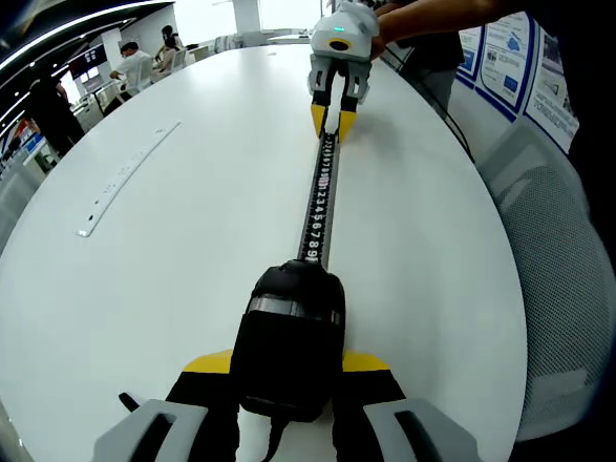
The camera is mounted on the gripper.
(1) For my depth test, please say which of the blade located at (x=319, y=202) and the case located at (x=290, y=339) is the farther object. Reply in plain English.
Solution: The blade sits farther back.
(2) Does the surface at (x=125, y=148) lie beyond 71 cm of the camera? Yes or no?
Solution: No
(3) What distance is the surface at (x=150, y=329) from the camera at? Reply in plain English.
Solution: That's 14.6 cm.
(4) Can you tell how far the surface at (x=484, y=224) is from the camera? Reply in plain English.
Solution: It's roughly 22.6 cm from the lens.
